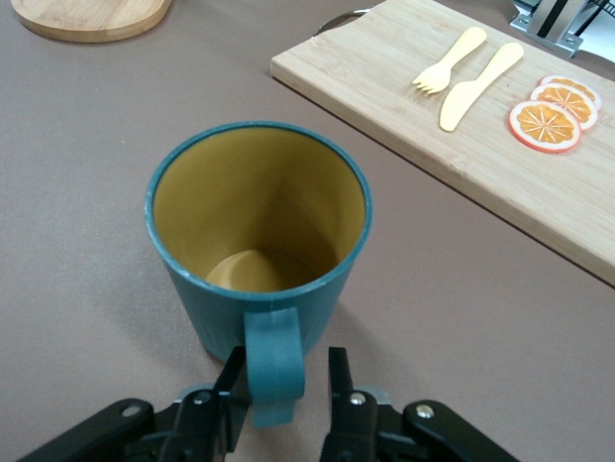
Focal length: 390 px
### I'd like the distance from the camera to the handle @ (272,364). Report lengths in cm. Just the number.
11.4

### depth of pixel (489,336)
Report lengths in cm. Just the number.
22.1

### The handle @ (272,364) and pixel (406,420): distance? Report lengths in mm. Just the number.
42

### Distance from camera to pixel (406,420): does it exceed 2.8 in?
yes

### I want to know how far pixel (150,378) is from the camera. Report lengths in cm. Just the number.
19.0

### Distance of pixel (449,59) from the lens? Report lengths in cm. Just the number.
35.3

